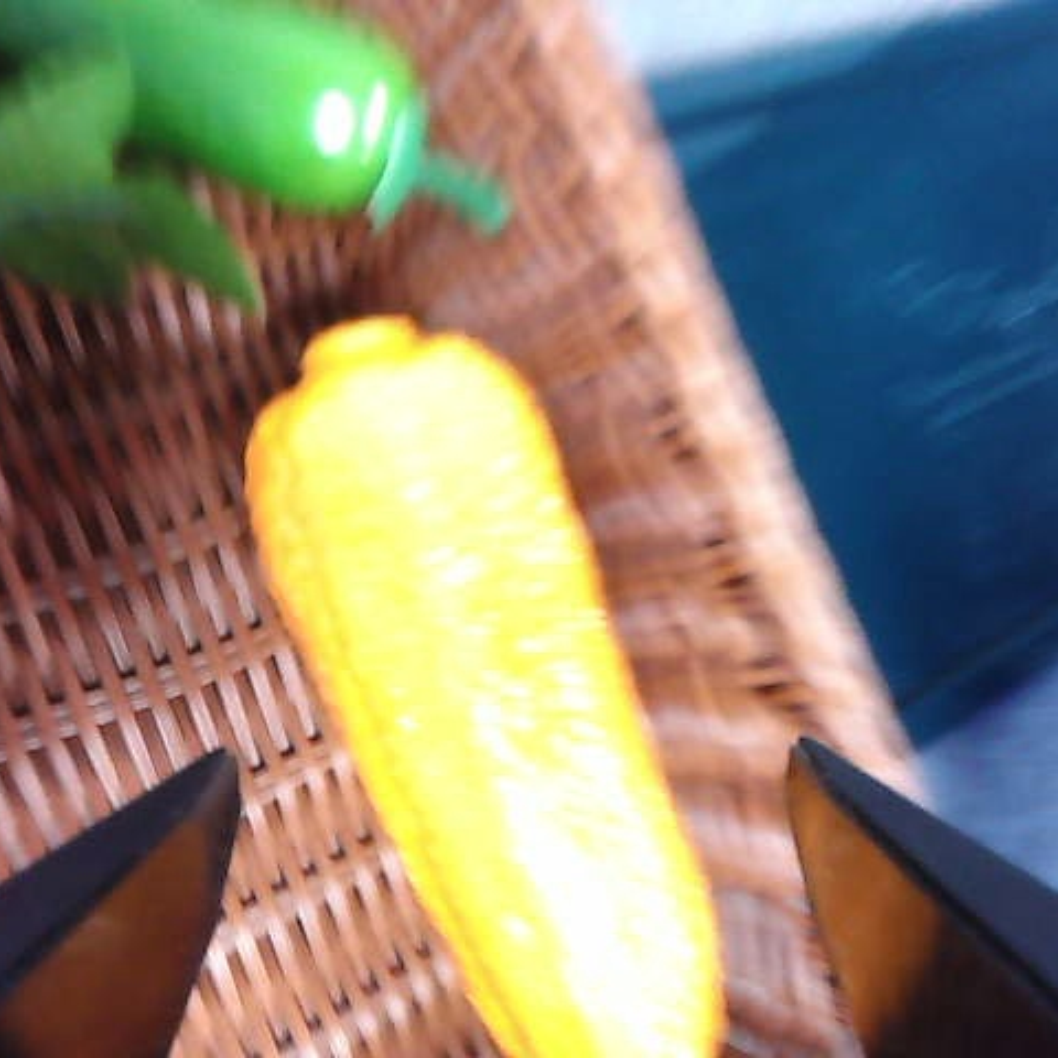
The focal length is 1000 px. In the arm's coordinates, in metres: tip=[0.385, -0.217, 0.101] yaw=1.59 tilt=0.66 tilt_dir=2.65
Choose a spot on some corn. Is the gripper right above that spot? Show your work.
Corn: at (477, 752)
Going straight down, the gripper lands at: (468, 765)
Error right in the picture ≈ 0.001 m
Error up in the picture ≈ 0.002 m
Picture right, in the arm's axes = (cos(yaw), sin(yaw)) = (cos(1.59), sin(1.59)) = (-0.019, 1.000)
Picture up, in the arm's axes = (-sin(yaw), cos(yaw)) = (-1.000, -0.019)
Move = error right × picture right + error up × picture up = 0.001 × (-0.019, 1.000) + 0.002 × (-1.000, -0.019) = (-0.002, 0.001) m
New position = tip + move = (0.385, -0.217) + (-0.002, 0.001) = (0.383, -0.216) m
Distance to move = √((-0.002)² + 0.001²) = 0.002 m
Lined up (within 0.02 m)? 0.002 < 0.02, so yes
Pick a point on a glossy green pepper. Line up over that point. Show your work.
Glossy green pepper: at (247, 89)
Going straight down, the gripper lands at: (468, 765)
Error right in the picture ≈ -0.035 m
Error up in the picture ≈ 0.101 m
Picture right, in the arm's axes = (cos(yaw), sin(yaw)) = (cos(1.59), sin(1.59)) = (-0.019, 1.000)
Picture up, in the arm's axes = (-sin(yaw), cos(yaw)) = (-1.000, -0.019)
Move = error right × picture right + error up × picture up = -0.035 × (-0.019, 1.000) + 0.101 × (-1.000, -0.019) = (-0.100, -0.037) m
New position = tip + move = (0.385, -0.217) + (-0.100, -0.037) = (0.285, -0.254) m
Distance to move = √((-0.100)² + (-0.037)²) = 0.107 m
Lined up to begin with (within 0.02 m)? 0.107 ≥ 0.02, so no
